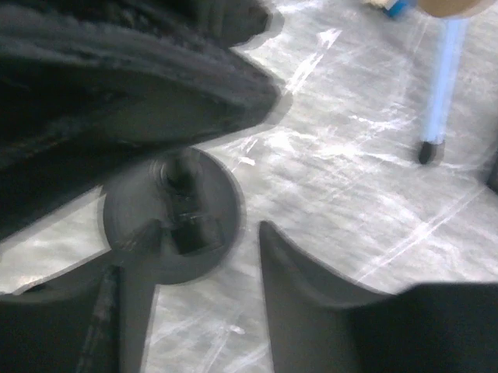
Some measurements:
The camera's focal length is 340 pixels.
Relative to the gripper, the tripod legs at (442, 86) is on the right.
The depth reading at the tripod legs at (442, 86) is 10.9 inches.
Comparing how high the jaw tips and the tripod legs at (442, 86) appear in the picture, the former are lower.
